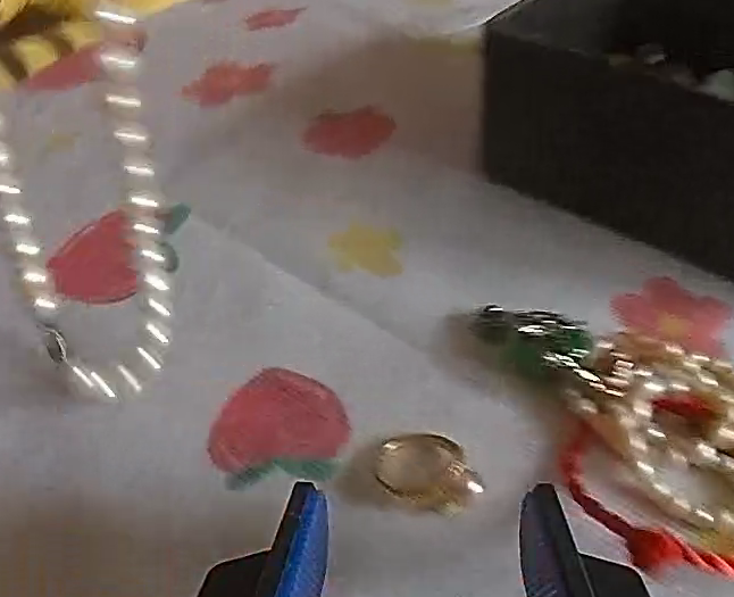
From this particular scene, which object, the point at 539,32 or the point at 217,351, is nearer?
the point at 217,351

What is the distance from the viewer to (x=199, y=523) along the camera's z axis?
14.9 cm

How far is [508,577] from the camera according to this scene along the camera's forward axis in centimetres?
13.4

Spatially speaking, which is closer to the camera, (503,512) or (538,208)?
(503,512)

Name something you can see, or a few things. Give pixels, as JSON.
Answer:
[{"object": "gold ring", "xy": [418, 472]}]

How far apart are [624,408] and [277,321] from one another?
9.5cm

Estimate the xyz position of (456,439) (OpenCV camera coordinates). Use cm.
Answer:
(2.1, 3.3, 16.0)

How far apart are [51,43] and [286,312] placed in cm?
56.1

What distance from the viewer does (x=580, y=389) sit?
15.9 centimetres

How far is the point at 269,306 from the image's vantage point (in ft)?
0.65

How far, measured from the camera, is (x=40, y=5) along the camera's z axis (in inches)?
23.69

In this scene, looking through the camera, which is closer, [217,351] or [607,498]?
[607,498]

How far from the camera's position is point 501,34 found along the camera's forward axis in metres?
0.19

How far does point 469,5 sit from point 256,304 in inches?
9.40

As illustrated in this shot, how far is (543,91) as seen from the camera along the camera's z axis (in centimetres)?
19.4

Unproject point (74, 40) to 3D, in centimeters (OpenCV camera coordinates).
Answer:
(-29.2, -25.5, 61.7)

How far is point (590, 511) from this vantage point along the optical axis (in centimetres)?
14.0

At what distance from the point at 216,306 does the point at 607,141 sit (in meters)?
0.12
